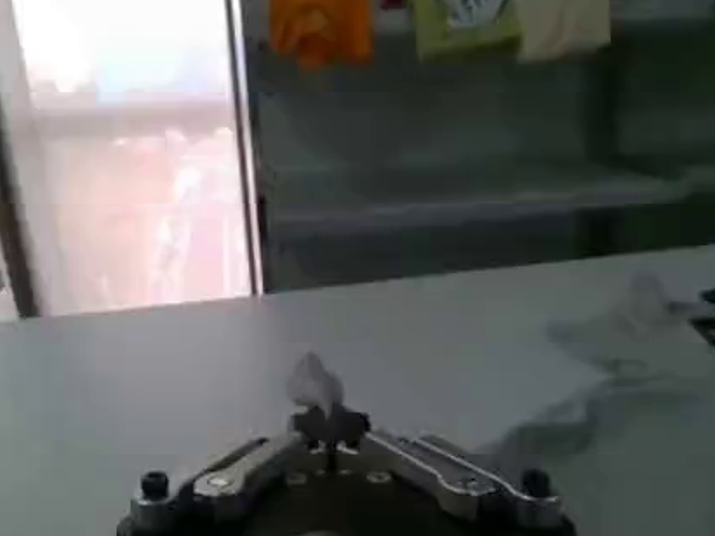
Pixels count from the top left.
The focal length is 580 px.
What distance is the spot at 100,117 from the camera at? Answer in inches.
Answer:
Roughly 59.6 inches.
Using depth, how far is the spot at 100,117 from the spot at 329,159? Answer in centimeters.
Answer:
Roughly 64.9 centimeters.
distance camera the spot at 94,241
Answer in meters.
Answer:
Roughly 1.617 meters.
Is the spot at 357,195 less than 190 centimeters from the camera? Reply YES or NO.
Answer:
YES.
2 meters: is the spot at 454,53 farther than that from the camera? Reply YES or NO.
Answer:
NO.
